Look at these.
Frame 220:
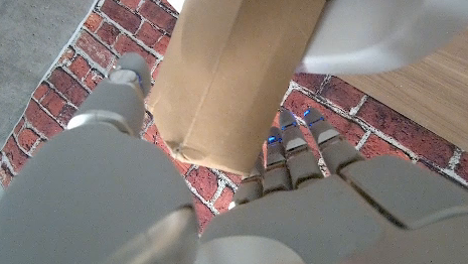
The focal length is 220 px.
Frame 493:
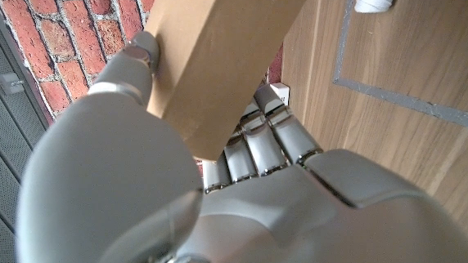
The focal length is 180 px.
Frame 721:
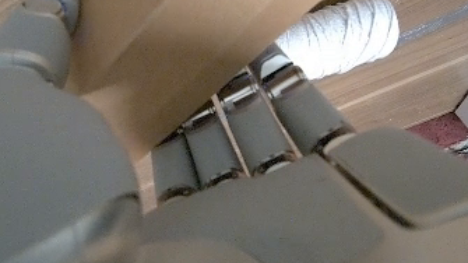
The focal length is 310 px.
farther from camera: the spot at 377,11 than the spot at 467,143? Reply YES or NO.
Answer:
NO
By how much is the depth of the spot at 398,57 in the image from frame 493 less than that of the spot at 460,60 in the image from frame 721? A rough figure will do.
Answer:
4 in
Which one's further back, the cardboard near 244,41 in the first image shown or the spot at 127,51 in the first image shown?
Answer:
The spot at 127,51 in the first image shown
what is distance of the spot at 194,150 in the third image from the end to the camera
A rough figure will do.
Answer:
5 in
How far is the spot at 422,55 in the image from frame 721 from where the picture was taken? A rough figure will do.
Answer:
16 in
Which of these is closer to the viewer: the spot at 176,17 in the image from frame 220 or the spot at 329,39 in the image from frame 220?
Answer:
The spot at 329,39 in the image from frame 220
